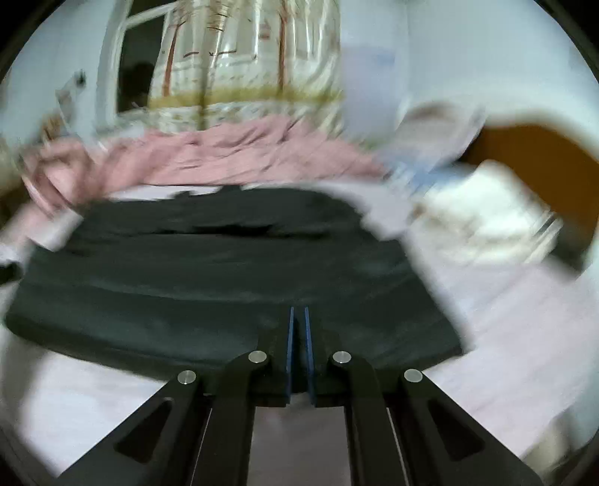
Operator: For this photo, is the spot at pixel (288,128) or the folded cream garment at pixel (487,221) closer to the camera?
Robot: The folded cream garment at pixel (487,221).
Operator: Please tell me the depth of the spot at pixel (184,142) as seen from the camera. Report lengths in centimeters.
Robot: 70.8 cm, roughly.
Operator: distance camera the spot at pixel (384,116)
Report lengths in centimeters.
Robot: Depth: 128.8 cm.
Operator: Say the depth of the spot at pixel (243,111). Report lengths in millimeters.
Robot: Its depth is about 1112 mm.
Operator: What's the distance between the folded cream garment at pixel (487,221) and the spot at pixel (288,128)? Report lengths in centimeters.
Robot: About 83.4 cm.
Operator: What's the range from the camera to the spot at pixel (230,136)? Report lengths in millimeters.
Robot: 782 mm from the camera.
